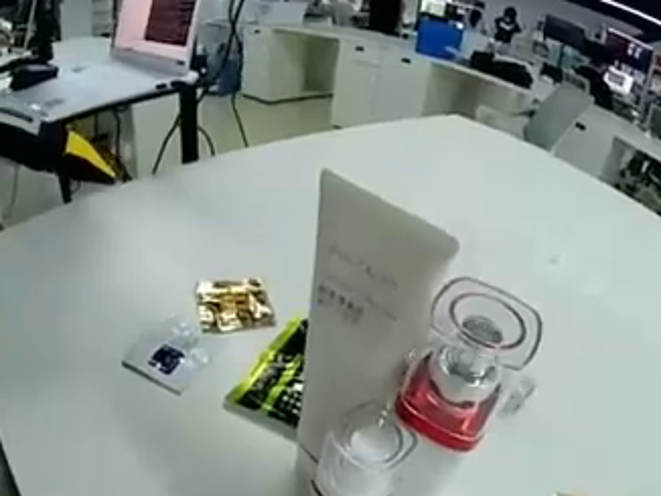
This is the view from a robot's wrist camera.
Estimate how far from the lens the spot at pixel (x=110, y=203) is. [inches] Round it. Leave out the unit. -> 20
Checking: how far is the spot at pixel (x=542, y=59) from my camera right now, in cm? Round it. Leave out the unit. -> 426
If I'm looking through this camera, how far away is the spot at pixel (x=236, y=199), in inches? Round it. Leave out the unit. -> 21
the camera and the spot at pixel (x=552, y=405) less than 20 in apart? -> Yes.
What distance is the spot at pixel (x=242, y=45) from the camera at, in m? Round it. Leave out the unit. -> 3.51
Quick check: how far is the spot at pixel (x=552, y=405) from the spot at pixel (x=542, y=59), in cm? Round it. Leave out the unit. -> 517
